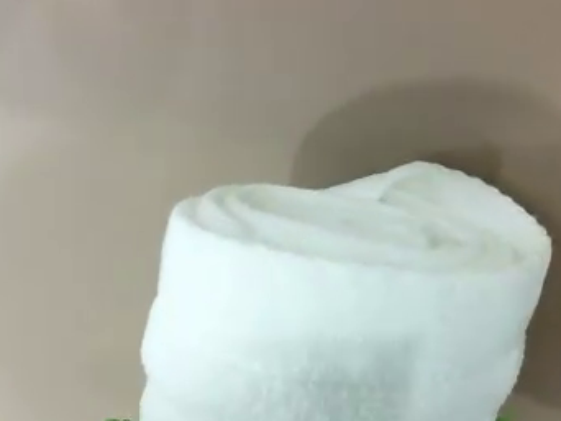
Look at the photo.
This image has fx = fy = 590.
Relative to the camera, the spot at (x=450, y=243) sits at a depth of 10.0 cm.
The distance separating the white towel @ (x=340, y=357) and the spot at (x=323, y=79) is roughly 9.1 cm.
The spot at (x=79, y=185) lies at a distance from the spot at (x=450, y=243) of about 16.3 cm.
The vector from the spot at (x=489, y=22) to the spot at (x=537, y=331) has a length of 7.9 cm.
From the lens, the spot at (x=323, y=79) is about 16.1 cm away.
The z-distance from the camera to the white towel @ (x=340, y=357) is 9.1 cm.
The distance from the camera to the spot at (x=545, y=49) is 12.9 cm.
